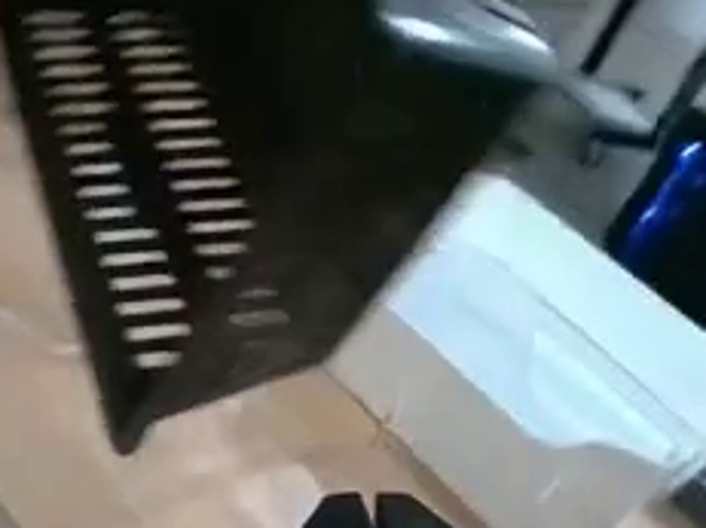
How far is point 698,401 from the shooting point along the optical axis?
0.500 m

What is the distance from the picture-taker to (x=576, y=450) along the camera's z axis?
40.5cm

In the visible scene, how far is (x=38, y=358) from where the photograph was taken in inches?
16.35

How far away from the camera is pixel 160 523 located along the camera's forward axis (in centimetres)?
36.7

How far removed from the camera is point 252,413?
441mm

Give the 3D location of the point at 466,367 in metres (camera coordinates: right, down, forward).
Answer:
(0.049, 0.046, 0.437)

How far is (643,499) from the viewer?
41.8 cm

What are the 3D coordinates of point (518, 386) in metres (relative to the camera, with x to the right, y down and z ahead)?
(0.073, 0.056, 0.448)

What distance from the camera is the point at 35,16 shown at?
22.0 cm

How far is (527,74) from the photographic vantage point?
171 mm

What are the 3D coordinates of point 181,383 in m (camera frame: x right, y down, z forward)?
(-0.032, 0.023, 0.184)

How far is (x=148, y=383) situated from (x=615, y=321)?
0.411 meters

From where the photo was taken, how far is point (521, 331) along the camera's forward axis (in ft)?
1.606
